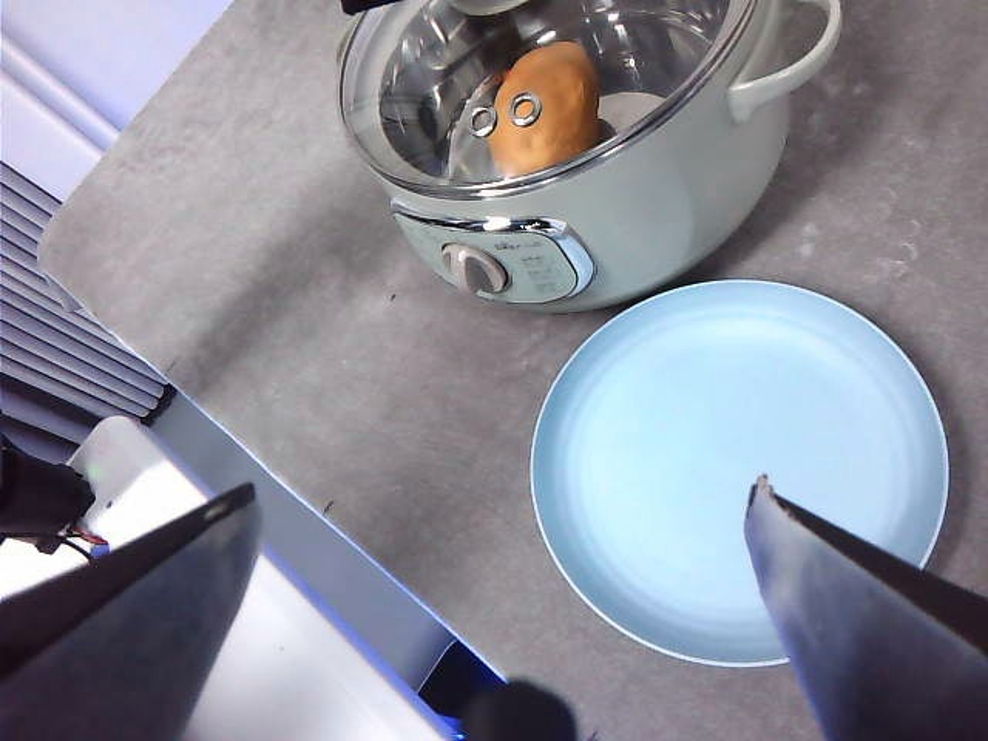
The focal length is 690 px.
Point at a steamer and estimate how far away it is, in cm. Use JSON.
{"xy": [664, 184], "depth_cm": 34.4}
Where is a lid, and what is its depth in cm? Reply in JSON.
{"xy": [417, 93], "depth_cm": 45.4}
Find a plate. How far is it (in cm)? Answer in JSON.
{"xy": [740, 450], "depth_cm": 36.9}
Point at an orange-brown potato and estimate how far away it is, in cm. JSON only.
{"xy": [544, 105], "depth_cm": 38.9}
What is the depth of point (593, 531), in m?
0.377
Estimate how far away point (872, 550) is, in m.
0.106
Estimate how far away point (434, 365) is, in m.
0.477
